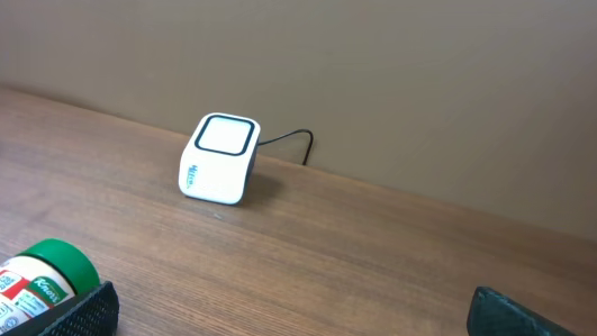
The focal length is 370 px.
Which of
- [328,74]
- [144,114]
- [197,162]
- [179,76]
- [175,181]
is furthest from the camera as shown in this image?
[144,114]

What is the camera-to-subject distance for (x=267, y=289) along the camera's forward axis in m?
0.36

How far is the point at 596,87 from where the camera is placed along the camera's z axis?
1.649 ft

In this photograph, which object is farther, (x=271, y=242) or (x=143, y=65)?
(x=143, y=65)

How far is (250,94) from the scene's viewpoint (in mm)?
639

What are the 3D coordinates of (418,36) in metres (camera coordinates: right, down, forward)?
(0.176, -0.193, 0.535)

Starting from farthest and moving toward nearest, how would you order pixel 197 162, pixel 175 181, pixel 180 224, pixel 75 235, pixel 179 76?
pixel 179 76, pixel 175 181, pixel 197 162, pixel 180 224, pixel 75 235

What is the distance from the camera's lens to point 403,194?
2.017ft

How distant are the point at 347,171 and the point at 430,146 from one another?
0.467 ft

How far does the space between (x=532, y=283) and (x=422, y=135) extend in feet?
0.84

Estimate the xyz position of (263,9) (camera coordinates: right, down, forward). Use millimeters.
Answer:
(-55, -252, 578)

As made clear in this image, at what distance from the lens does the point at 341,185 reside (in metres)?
0.61

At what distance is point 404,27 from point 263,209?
0.33 m

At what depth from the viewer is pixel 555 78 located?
51.0 centimetres

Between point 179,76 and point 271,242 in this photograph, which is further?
point 179,76

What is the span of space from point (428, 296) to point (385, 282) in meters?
0.05

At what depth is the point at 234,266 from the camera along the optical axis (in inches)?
15.19

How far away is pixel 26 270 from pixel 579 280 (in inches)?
23.81

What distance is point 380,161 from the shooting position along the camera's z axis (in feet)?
2.04

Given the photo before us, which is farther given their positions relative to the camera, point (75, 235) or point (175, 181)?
point (175, 181)

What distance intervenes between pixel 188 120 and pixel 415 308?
0.51m

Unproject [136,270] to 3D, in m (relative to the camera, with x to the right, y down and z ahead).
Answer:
(-0.160, 0.101, 0.357)

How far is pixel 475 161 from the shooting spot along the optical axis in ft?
1.91
